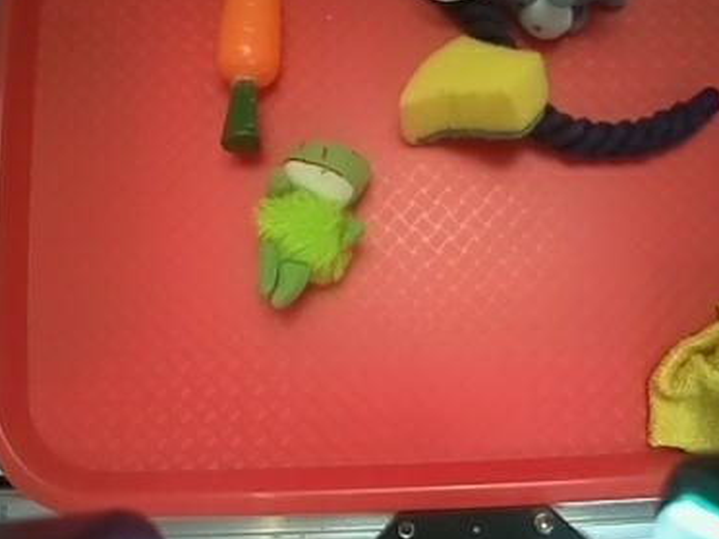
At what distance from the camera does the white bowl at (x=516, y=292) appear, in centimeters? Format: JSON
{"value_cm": null}
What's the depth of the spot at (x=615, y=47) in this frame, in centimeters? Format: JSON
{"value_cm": 32.5}
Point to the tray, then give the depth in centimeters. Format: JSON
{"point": [424, 412], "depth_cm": 30.1}
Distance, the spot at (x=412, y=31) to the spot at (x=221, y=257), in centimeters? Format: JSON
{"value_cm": 15.1}
